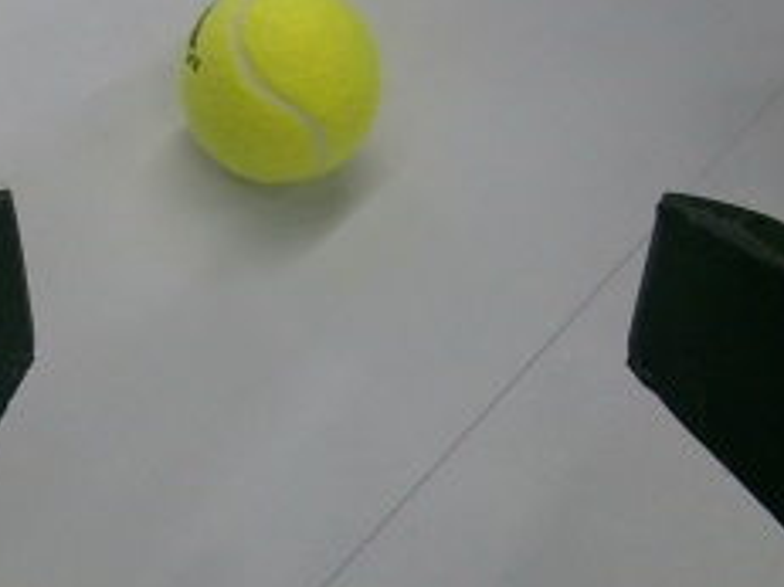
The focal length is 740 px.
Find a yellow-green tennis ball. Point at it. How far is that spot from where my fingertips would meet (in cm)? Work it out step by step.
Where the fingertips would meet: pixel (317, 263), depth ≈ 10.8 cm
Yellow-green tennis ball: pixel (283, 62), depth ≈ 21.7 cm
Forward = object depth - fingertip depth = 21.7 - 10.8 = 10.9 cm
Right of the fingertips ≈ -0.5 cm
Down from the fingertips ≈ -6.4 cm
Straight-line distance = √(forward² + right² + down²) = √(10.9² + (-0.5)² + (-6.4)²) = 12.6 cm
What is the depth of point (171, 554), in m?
0.198
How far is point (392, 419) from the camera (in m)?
0.228
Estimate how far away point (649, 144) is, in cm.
30.8
